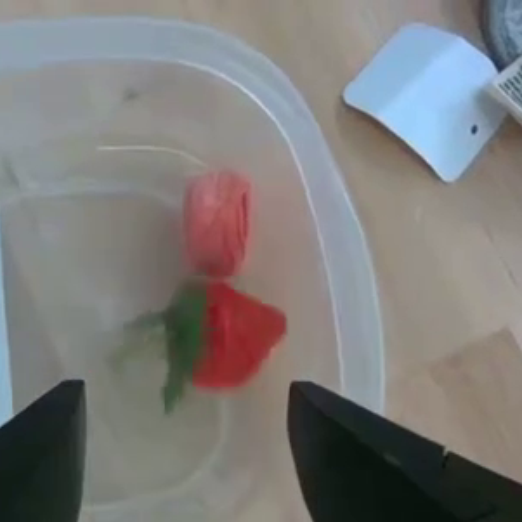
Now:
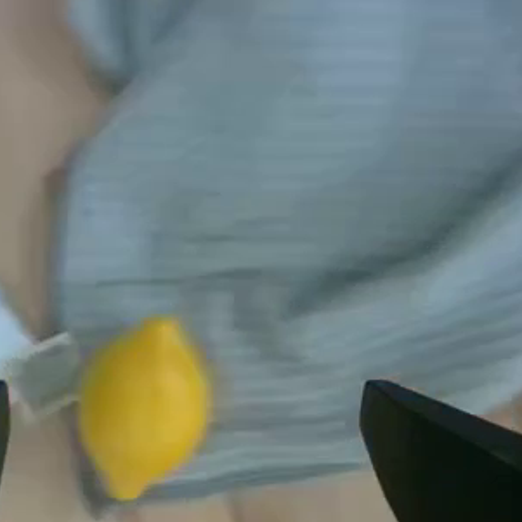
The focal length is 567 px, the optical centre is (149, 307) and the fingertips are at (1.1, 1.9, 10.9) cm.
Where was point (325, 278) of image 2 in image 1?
out of view
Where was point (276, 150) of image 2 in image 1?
out of view
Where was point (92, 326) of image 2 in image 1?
out of view
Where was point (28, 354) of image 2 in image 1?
[498, 80]
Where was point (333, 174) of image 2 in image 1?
out of view
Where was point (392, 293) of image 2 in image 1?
out of view
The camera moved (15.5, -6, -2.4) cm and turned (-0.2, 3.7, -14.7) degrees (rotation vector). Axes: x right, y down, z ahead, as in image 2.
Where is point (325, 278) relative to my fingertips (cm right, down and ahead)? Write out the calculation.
Match in image 1: out of view, so can't triangulate
Depth by eye ≈ 20.7 cm
Right of the camera = (x − centre x) × depth ÷ focal length = (325 − 149) × 20.7 ÷ 567 = 6.4 cm
Down from the camera = (y − centre y) × depth ÷ focal length = (278 − 307) × 20.7 ÷ 567 = -1.1 cm
Offset = (right, down, depth) − fingertips = (6.4, -1.1, 20.7) − (1.1, 1.9, 10.9) = (5.3, -3.0, 9.8) cm
Would the fingertips close on that exact spot? no
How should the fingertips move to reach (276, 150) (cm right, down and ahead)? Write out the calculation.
Match in image 1: out of view, so can't triangulate
Depth by eye ≈ 18.7 cm
Right of the camera = (x − centre x) × depth ÷ focal length = (276 − 149) × 18.7 ÷ 567 = 4.2 cm
Down from the camera = (y − centre y) × depth ÷ focal length = (150 − 307) × 18.7 ÷ 567 = -5.2 cm
Offset = (right, down, depth) − fingertips = (4.2, -5.2, 18.7) − (1.1, 1.9, 10.9) = (3.1, -7.1, 7.8) cm
Would the fingertips close on that exact spot? no
